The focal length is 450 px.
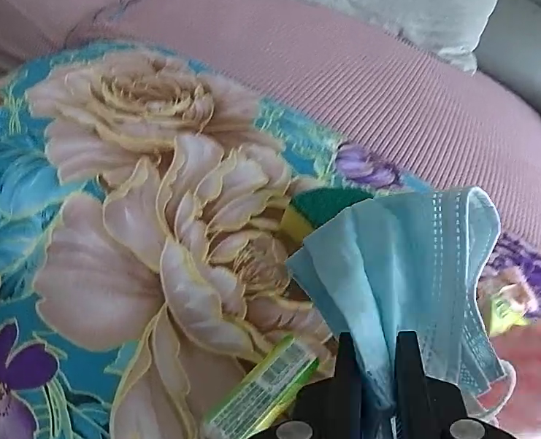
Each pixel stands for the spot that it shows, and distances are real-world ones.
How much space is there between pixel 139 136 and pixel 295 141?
14.5 cm

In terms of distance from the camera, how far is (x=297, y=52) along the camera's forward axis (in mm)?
583

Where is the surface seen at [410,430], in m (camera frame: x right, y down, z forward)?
(0.026, 0.041, 0.077)

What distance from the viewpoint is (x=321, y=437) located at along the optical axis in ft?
0.252

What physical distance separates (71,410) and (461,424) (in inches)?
7.78

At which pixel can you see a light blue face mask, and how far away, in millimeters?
(409, 254), 131 millimeters

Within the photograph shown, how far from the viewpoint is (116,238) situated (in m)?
0.282

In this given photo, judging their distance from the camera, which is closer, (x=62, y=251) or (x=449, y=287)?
(x=449, y=287)

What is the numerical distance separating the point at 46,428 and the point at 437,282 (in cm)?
19.7

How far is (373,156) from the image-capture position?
447 mm

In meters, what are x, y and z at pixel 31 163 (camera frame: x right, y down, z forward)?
(-0.181, -0.041, 0.300)

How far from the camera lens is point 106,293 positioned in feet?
0.835

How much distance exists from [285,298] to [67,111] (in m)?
0.246

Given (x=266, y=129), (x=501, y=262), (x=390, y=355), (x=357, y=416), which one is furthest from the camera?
(x=266, y=129)

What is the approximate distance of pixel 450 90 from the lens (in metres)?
0.636

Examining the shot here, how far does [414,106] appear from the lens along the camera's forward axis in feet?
1.818

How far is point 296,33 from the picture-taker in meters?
0.632

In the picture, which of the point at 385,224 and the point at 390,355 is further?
the point at 385,224
